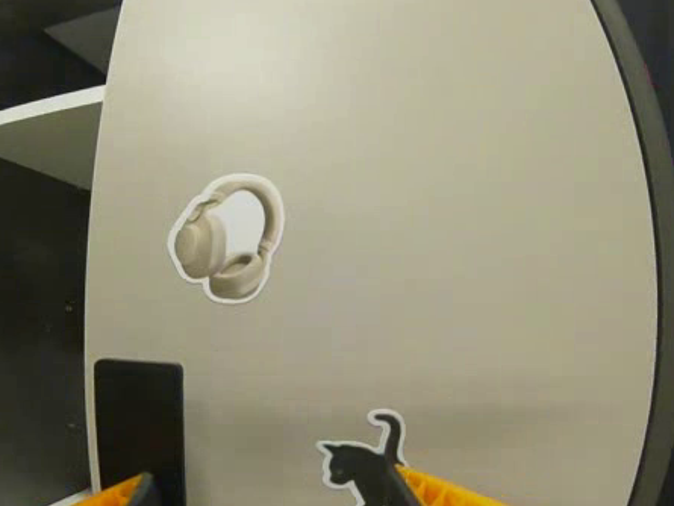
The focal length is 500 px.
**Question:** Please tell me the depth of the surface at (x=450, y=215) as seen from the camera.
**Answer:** The surface at (x=450, y=215) has a depth from the camera of 17.4 cm.

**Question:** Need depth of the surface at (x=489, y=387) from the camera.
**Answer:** The surface at (x=489, y=387) has a depth from the camera of 16.4 cm.

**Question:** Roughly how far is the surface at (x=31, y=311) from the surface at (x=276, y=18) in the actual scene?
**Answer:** The distance of the surface at (x=31, y=311) from the surface at (x=276, y=18) is about 47.9 cm.

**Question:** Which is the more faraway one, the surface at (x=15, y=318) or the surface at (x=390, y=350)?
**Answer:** Between the surface at (x=15, y=318) and the surface at (x=390, y=350), the greater distance from the camera belongs to the surface at (x=15, y=318).

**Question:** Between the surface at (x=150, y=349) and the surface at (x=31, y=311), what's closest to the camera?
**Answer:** Between the surface at (x=150, y=349) and the surface at (x=31, y=311), the one more in the foreground is the surface at (x=150, y=349).

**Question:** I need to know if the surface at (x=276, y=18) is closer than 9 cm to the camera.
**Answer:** No.

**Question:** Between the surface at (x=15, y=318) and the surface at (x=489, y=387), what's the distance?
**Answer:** In the real scene, the surface at (x=15, y=318) and the surface at (x=489, y=387) are separated by 50.4 cm, point to point.

